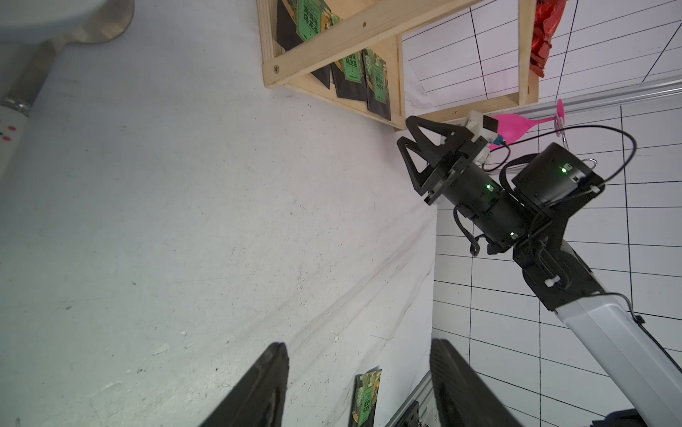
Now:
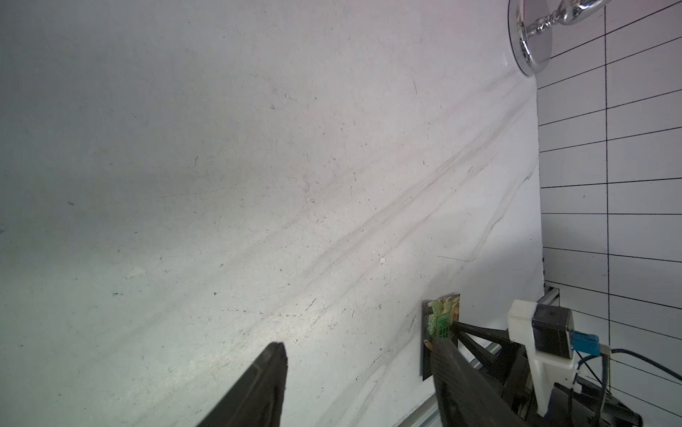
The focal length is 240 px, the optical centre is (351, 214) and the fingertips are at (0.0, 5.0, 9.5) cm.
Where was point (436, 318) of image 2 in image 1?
[363, 391]
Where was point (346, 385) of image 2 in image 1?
out of view
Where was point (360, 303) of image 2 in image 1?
[316, 377]
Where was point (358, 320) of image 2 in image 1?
[312, 393]
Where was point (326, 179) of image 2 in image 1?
[312, 270]
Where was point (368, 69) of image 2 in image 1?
[351, 191]
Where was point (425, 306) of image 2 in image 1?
[357, 380]
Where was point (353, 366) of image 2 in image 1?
out of view
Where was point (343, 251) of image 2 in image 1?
[312, 330]
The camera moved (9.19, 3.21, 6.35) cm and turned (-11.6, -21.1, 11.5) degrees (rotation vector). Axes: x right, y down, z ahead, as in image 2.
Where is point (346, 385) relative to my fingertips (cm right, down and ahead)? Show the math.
Match in image 1: out of view, so can't triangulate
Estimated depth: about 24.1 cm
Right of the camera: about -0.5 cm
Down from the camera: about 16.2 cm
From the fingertips = (right, down, depth) - fingertips = (-0.5, 16.2, 24.1) - (0.0, 5.0, 9.5) = (-0.5, 11.2, 14.6) cm
Between the fingers? no
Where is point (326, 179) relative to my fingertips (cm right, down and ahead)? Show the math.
Match in image 1: (312, 270)
Lens distortion: small
With the camera's turn undone = (312, 270) rotated by (11.6, 21.1, -11.5) degrees = (408, 218)
Disparity in x = 408 - 326 = 82 px
Pixels from centre = 408 - 351 = 57 px
Depth = (focal length * move right - pixels from centre * move ahead) / disparity = (240 * 9.19 - 57 * 6.35) / 82 = (2205.6 - 361.95) / 82 = 1843.65 / 82 = 22.5 cm
Right of the camera: about -2.4 cm
Down from the camera: about -3.0 cm
From the fingertips = (right, down, depth) - fingertips = (-2.4, -3.0, 22.5) - (0.0, 5.0, 9.5) = (-2.4, -8.0, 13.0) cm
Between the fingers? no
